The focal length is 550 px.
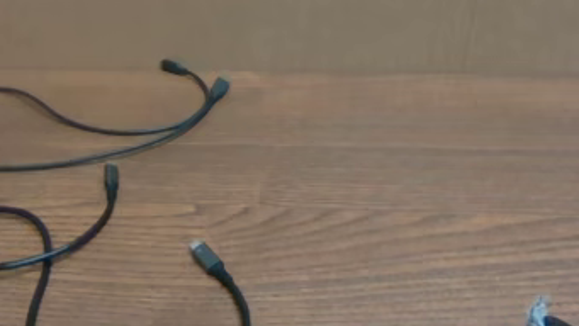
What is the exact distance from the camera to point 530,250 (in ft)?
1.209

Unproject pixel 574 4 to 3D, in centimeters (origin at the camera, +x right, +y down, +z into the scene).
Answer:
(29.4, -16.5, 57.7)

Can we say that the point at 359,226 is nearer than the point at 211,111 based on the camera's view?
Yes

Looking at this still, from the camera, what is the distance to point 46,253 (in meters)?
0.352

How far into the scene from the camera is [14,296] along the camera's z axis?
0.328 m

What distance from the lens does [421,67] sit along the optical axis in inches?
24.38

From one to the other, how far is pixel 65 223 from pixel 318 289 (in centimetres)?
18.7

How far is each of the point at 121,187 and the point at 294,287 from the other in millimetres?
170

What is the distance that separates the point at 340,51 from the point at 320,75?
0.035 m

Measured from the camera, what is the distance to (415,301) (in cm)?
32.9

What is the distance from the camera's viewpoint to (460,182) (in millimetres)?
435

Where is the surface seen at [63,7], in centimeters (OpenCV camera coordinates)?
(-25.3, -17.4, 59.8)

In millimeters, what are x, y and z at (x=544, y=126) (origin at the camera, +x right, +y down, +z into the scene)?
(231, -34, 511)

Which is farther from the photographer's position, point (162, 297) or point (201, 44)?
point (201, 44)

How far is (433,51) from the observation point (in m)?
0.609

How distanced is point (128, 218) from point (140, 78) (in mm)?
252

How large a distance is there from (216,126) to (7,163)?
183 millimetres

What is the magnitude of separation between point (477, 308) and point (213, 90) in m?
0.336

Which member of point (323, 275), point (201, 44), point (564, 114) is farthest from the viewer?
point (201, 44)

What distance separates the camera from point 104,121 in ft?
1.703

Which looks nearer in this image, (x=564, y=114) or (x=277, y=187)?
(x=277, y=187)

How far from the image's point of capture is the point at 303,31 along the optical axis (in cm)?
60.3

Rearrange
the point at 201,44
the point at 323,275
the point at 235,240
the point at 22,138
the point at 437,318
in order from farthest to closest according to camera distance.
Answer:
the point at 201,44
the point at 22,138
the point at 235,240
the point at 323,275
the point at 437,318
